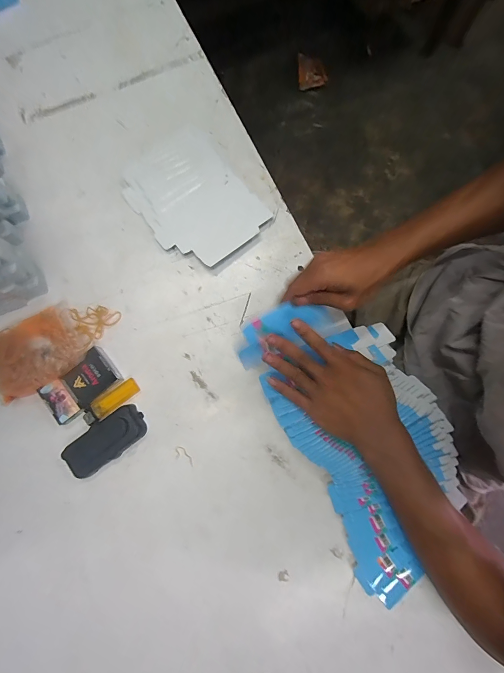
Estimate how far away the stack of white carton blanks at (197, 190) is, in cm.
47.5
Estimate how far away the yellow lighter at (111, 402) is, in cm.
41.6
